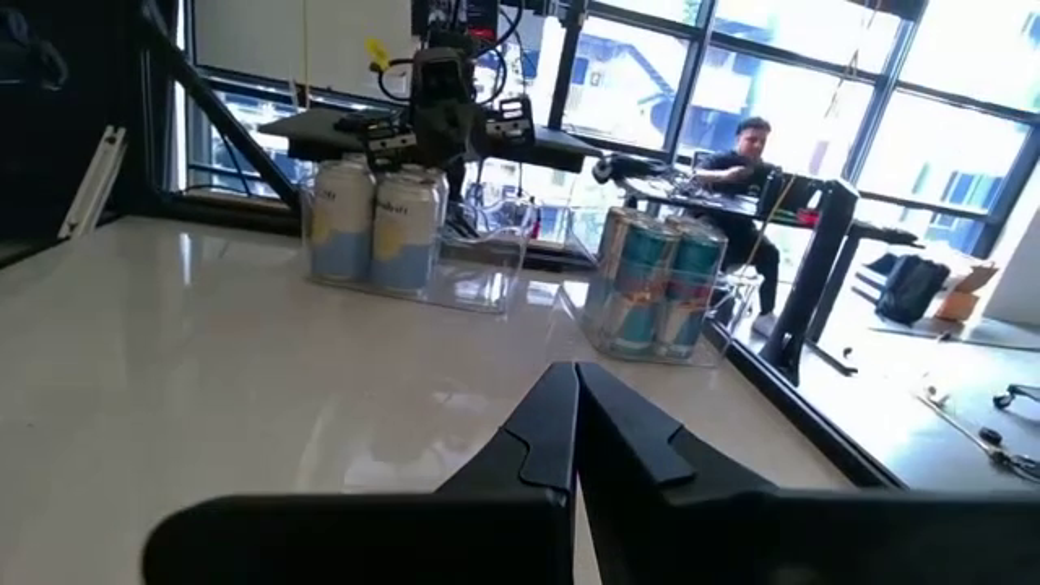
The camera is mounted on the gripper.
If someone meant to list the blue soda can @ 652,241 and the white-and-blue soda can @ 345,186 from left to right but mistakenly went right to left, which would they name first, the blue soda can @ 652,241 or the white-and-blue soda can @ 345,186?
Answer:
the blue soda can
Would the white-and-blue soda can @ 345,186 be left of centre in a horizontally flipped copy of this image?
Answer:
no
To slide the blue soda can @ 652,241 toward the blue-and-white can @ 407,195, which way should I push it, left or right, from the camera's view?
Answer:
left
